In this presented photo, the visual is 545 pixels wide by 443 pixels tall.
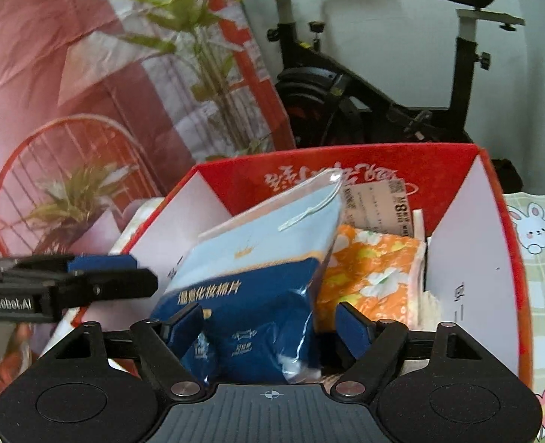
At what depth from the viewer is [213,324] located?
130 mm

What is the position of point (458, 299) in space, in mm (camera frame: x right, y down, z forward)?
(125, 50, 152)

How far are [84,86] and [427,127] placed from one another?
807mm

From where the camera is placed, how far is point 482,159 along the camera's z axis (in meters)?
0.168

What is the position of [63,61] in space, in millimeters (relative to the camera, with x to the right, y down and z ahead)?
(-439, -352, 395)

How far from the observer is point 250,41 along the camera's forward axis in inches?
30.13

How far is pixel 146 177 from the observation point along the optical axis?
62.5 cm

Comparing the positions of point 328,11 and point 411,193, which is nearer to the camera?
point 411,193

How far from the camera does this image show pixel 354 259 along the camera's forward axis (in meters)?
0.232

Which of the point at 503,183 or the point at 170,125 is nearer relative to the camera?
the point at 170,125

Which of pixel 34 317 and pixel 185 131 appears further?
pixel 185 131

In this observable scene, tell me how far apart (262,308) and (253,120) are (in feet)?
2.635

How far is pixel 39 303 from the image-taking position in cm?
9.9

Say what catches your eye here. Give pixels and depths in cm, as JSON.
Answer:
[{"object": "receipt", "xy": [379, 207], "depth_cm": 25.5}, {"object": "orange flowered pack", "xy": [371, 271], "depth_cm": 20.6}, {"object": "red plant-print sheet", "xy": [93, 90], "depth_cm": 47.4}, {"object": "red box", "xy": [394, 162], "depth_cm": 22.1}]

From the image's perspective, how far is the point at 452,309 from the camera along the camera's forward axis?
0.155 metres

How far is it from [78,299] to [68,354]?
7.2 centimetres

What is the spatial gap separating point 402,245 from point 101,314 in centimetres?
26.6

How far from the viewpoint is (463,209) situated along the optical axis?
190 millimetres
